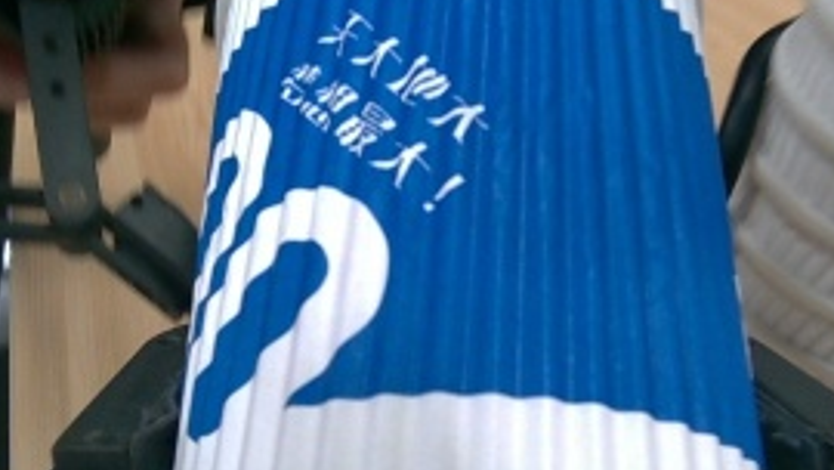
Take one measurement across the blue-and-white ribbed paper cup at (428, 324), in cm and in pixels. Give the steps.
True size: about 5.7 cm
Edges: (193, 324), (742, 324)
Size in the image = 742 - 193 = 549 px
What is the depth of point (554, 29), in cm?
6.8
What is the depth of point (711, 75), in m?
0.384
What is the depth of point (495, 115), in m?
0.065
